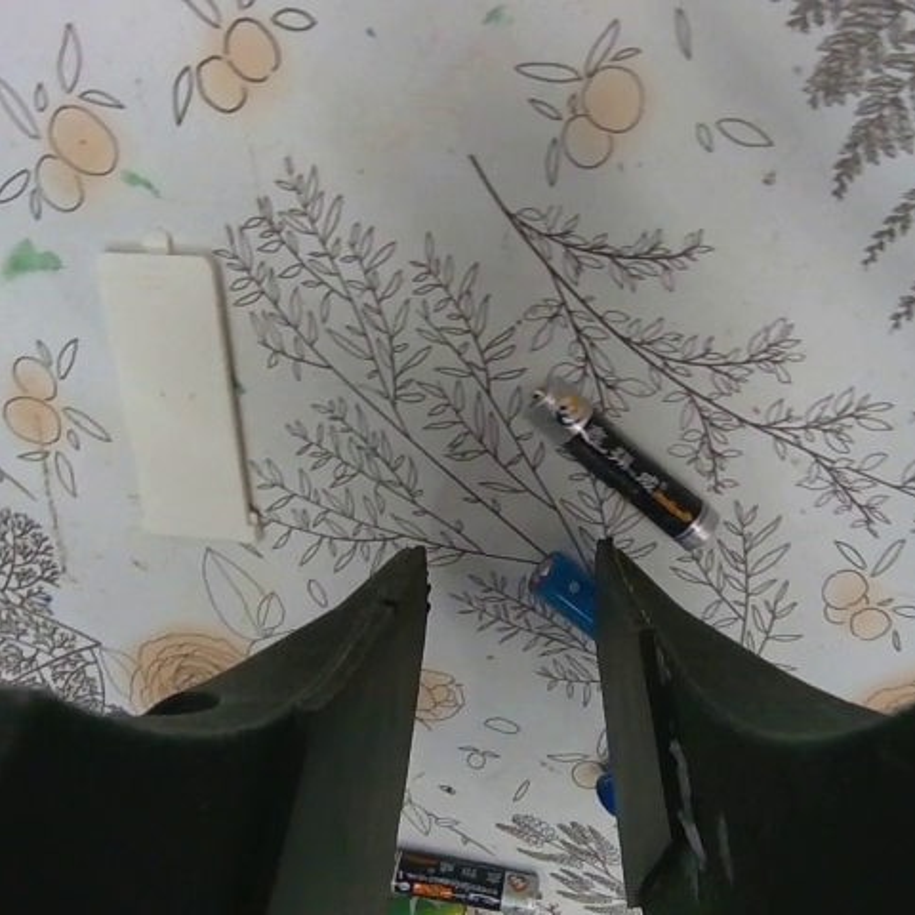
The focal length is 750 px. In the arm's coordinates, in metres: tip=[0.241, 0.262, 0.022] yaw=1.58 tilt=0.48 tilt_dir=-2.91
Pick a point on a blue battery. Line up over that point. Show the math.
Blue battery: pixel (561, 582)
Spot straight below the gripper: (516, 539)
Error right in the image: about 0.010 m
Error up in the image: about -0.008 m
Image right, in the arm's axes = (cos(yaw), sin(yaw)) = (cos(1.58), sin(1.58)) = (-0.009, 1.000)
Image up, in the arm's axes = (-sin(yaw), cos(yaw)) = (-1.000, -0.009)
Move = error right * image right + error up * image up = 0.010 * (-0.009, 1.000) + (-0.008) * (-1.000, -0.009) = (0.008, 0.010) m
Goal = tip + move = (0.241, 0.262) + (0.008, 0.010) = (0.249, 0.272) m
Length of the move = sqrt(0.008^2 + 0.010^2) = 0.013 m
Already lined up (within 0.02 m)? 0.013 < 0.02, so yes
